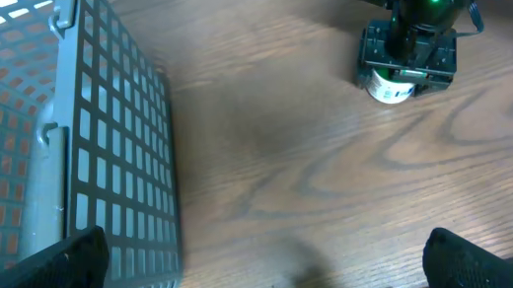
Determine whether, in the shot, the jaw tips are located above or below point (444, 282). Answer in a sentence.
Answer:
In the shot, the jaw tips are above point (444, 282).
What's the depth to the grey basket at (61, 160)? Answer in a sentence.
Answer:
The camera sees the grey basket at a depth of 0.199 metres.
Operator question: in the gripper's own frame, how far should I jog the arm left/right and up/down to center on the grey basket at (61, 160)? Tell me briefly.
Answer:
Move 0.128 metres left and 0.032 metres down.
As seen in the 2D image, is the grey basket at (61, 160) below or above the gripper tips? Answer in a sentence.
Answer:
The grey basket at (61, 160) appears above the gripper tips in the 2D image.
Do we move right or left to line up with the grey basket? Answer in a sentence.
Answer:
Relative to my fingers, the grey basket is on my left.
